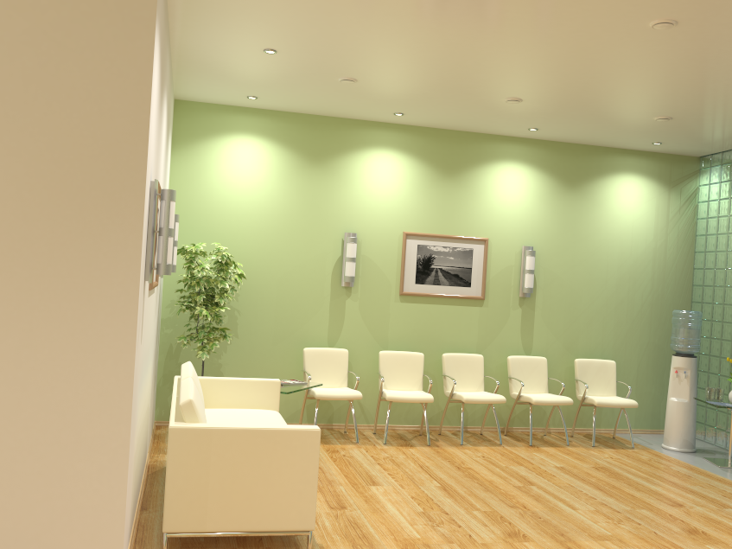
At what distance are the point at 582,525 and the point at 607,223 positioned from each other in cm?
449

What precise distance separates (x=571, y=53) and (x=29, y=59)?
3639mm

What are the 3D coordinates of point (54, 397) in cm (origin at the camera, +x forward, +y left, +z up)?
(377, 154, -60)

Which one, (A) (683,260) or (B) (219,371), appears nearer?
(B) (219,371)

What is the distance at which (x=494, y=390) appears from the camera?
8.69 metres

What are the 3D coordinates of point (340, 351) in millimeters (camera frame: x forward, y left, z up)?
(8127, 265, -817)

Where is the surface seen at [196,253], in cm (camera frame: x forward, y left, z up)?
(698, 154, 19)

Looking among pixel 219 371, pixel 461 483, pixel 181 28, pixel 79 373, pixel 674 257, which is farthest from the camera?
pixel 674 257

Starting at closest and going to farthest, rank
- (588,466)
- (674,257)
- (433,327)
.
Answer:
1. (588,466)
2. (433,327)
3. (674,257)

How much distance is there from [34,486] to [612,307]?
275 inches

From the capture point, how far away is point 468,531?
16.8ft

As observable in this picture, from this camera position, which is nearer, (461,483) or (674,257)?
(461,483)

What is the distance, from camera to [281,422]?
582 cm

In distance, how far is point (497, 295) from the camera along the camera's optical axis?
868 centimetres

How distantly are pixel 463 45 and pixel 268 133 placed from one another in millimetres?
3101

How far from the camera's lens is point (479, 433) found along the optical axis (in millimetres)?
8501

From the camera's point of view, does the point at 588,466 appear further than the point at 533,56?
Yes

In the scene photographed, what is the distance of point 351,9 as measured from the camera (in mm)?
4903

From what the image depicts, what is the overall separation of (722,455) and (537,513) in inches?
141

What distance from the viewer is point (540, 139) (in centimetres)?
879

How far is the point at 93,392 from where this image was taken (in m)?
3.81

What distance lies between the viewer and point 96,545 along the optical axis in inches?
150

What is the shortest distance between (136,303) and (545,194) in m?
6.01
